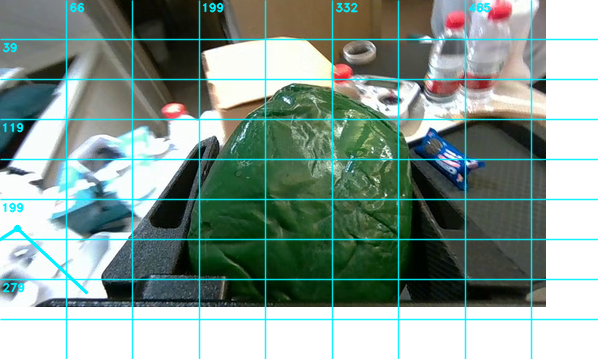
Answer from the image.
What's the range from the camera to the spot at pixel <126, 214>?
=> 64.3 cm
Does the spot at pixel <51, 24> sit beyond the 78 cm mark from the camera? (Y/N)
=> Y
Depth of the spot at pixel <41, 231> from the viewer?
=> 59.0 cm
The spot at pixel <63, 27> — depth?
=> 188.1 cm
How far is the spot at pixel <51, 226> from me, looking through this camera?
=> 59.6 cm
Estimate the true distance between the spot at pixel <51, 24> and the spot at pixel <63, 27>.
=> 6.6 cm
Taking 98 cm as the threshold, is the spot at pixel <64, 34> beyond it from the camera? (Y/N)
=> Y
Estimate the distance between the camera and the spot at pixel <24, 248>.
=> 54.1 cm
